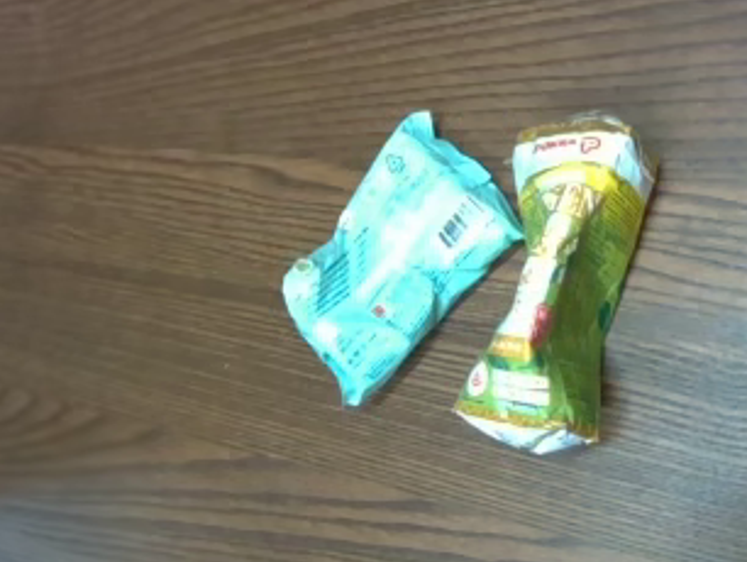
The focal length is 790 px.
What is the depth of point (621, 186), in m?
0.32
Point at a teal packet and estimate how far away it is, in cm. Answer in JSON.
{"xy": [428, 221], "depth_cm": 36.8}
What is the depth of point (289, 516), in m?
0.43
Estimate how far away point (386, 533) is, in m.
0.40
